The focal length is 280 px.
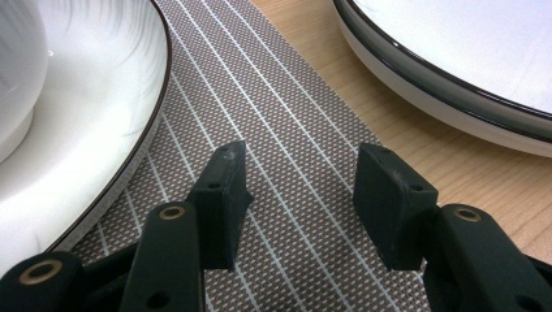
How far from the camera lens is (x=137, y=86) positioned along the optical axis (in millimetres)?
125

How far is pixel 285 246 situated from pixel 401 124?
75mm

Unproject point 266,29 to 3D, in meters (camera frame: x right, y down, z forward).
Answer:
(-0.006, -0.073, 0.161)

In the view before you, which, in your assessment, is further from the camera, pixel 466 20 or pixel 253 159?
pixel 466 20

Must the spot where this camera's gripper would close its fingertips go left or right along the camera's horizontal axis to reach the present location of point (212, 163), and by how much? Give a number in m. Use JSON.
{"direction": "left", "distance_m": 0.028}

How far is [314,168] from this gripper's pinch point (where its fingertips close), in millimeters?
7

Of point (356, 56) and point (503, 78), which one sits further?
point (356, 56)

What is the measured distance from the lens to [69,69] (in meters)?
0.136

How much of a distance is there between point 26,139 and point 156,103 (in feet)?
0.227

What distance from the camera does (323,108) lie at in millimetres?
131

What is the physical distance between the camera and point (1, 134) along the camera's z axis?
89 millimetres

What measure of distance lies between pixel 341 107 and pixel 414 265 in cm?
8.2

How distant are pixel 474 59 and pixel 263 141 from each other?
0.345 feet

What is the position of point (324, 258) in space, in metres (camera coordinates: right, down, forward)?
(0.017, 0.035, 0.098)

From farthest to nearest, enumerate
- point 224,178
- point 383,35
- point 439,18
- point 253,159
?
point 439,18 > point 253,159 > point 383,35 > point 224,178

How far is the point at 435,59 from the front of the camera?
12.7 centimetres

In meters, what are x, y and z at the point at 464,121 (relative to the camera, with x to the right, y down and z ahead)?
(0.063, -0.012, 0.094)

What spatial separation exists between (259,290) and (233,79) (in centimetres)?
9.7

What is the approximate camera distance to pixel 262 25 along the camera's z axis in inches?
6.42

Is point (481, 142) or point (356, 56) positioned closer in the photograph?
point (481, 142)

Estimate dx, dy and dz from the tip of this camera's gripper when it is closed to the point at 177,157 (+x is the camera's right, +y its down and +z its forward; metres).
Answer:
(-0.051, -0.007, 0.006)

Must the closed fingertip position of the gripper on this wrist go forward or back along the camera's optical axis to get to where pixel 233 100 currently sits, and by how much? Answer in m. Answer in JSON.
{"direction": "forward", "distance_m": 0.021}

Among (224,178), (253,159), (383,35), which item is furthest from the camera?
(253,159)

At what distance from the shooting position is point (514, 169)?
4.50 inches

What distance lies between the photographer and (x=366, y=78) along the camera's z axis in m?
0.141

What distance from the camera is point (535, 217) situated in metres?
0.104
